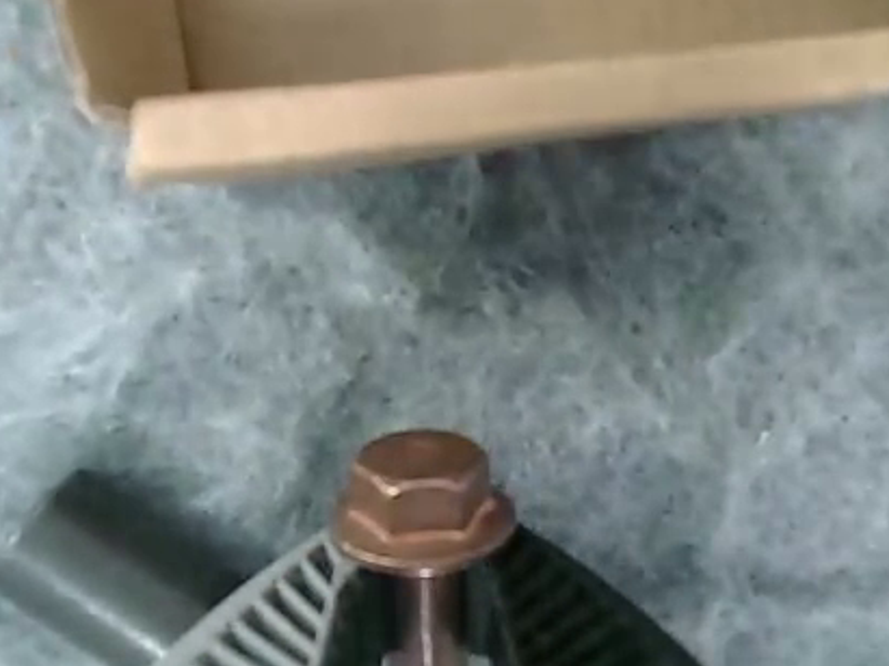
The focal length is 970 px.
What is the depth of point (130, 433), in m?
0.121
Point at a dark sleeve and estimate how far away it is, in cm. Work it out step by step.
Pixel: (89, 567)
Endpoints: (68, 639), (177, 502)
Size in pixels = √((177 - 68)² + (639 - 502)²) = 175 px
Physical size ≈ 2.1 cm
Depth = focal length × physical size / size in pixels = 970 × 2.1 / 175 = 11.6 cm
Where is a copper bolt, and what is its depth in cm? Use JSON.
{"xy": [431, 662], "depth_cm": 11.3}
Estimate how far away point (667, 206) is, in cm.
11.9
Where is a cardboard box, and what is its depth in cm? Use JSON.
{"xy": [526, 98], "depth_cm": 7.8}
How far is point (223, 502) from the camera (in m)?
0.124
